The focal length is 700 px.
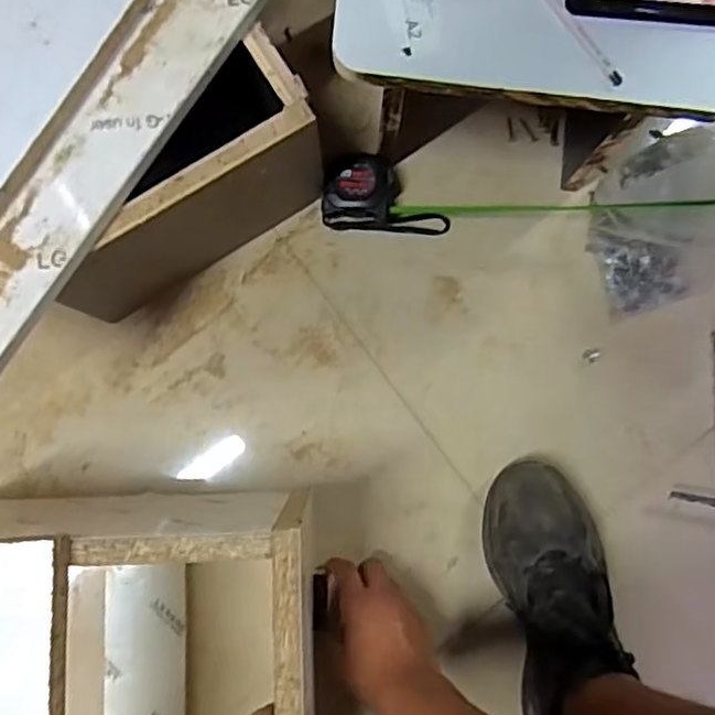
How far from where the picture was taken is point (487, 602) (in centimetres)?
67.5

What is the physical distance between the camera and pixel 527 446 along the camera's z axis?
27.56 inches

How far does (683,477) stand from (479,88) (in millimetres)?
439

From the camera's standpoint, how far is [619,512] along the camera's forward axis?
69.0 cm

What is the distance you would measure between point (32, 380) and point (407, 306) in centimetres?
37.3

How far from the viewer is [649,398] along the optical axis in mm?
692

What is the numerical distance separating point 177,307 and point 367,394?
208 mm

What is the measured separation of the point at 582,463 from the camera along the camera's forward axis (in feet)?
2.30

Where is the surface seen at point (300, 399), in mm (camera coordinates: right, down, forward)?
(-56, 41, 697)

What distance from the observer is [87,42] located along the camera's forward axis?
486 millimetres

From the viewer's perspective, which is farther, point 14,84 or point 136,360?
point 136,360

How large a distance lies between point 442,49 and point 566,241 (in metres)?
0.29

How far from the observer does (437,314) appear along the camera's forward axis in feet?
2.30

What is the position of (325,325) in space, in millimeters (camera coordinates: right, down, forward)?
(-32, -33, 704)

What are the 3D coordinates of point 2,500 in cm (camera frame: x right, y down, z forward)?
(-33.0, 13.3, 67.1)

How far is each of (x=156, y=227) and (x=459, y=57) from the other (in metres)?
0.34

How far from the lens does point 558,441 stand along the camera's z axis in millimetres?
704

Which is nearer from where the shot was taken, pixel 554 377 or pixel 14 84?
pixel 14 84

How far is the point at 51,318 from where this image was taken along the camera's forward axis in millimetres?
698

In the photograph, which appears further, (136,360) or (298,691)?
(136,360)

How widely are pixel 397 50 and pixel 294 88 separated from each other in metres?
0.09
